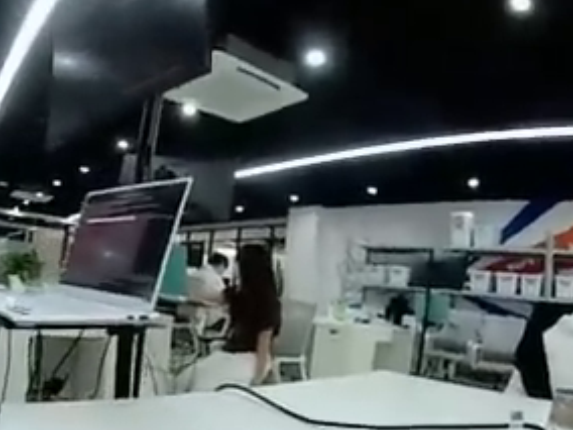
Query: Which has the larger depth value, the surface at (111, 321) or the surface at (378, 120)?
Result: the surface at (378, 120)
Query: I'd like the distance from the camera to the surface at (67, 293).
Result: approx. 77.9 centimetres
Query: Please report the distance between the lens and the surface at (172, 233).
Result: approx. 68.5 centimetres
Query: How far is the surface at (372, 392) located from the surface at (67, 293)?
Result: approx. 66.3 centimetres
